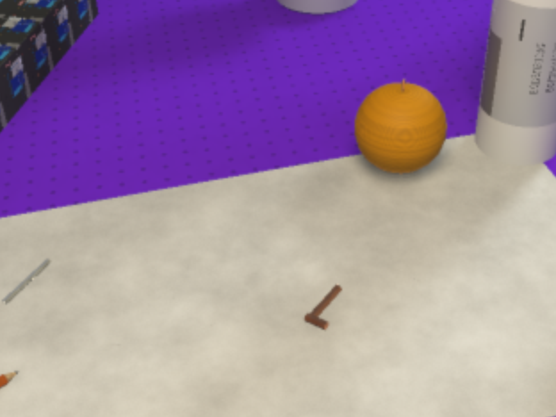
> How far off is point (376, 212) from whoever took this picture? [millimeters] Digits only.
768
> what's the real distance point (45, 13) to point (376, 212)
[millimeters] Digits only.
408
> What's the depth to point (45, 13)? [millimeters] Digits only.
944
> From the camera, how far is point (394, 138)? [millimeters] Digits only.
764
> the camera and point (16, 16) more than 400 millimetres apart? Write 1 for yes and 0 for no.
1
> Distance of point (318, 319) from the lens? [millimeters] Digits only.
662
